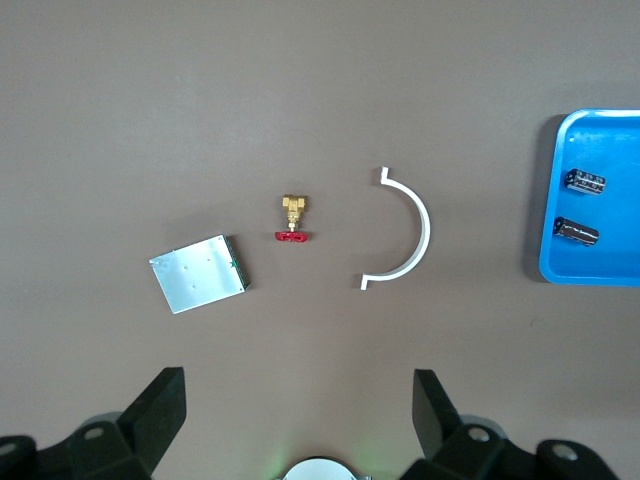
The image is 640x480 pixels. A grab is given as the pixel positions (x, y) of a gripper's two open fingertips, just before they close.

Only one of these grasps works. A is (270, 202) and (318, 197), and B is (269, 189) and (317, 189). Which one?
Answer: A

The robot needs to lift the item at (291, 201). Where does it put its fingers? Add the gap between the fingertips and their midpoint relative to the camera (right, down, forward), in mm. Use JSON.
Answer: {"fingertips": [[282, 216], [307, 218]], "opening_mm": 39, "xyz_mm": [-45, -43, 624]}

